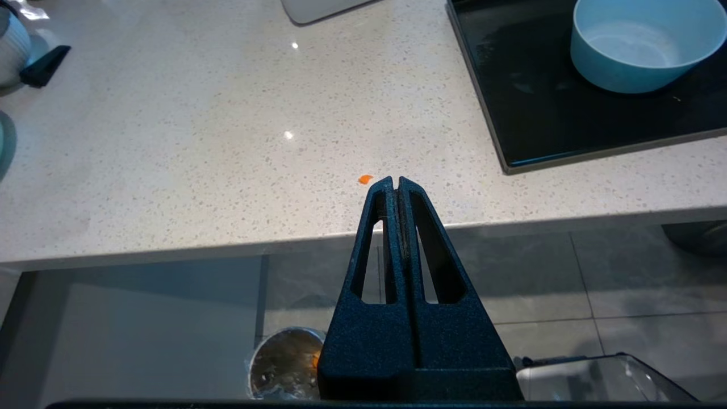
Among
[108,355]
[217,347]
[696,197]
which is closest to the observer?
[696,197]

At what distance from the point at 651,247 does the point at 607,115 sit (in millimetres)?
982

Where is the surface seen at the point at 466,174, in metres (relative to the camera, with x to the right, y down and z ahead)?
(0.094, -0.033, 0.341)

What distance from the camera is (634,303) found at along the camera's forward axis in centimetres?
102.5

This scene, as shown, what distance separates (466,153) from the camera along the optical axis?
35.0 centimetres

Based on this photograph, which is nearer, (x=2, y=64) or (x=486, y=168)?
(x=486, y=168)

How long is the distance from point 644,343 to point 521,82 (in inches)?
38.63

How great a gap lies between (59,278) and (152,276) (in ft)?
0.561

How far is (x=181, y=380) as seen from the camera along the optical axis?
69.6 cm

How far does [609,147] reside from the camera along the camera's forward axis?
0.316 m

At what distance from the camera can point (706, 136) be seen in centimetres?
32.1

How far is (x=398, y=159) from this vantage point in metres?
0.356

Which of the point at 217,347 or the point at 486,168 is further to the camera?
the point at 217,347

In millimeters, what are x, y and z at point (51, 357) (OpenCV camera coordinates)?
(-394, 186, 457)

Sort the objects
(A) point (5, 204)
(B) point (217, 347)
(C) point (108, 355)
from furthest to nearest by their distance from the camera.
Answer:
(B) point (217, 347), (C) point (108, 355), (A) point (5, 204)

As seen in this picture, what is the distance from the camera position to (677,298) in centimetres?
101.4

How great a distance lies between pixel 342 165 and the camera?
361 millimetres

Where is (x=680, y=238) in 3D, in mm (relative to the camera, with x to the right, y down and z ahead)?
(902, 83, 1044)

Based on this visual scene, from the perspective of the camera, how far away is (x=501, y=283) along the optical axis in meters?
1.091

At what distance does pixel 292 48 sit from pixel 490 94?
0.236 metres

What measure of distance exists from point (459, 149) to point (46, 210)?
43.2 cm

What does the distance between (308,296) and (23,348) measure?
0.765 meters

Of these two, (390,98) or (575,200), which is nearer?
(575,200)
